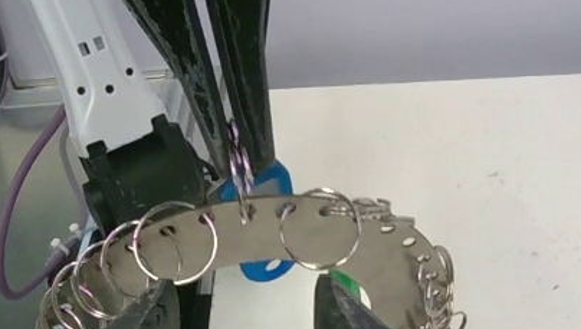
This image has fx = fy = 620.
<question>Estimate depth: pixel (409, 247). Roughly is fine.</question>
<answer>~7 inches</answer>
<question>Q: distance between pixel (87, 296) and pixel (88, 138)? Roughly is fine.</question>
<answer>~10 inches</answer>
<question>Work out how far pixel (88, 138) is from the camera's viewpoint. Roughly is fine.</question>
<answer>~17 inches</answer>
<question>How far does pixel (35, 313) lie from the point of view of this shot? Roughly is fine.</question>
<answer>~20 inches</answer>
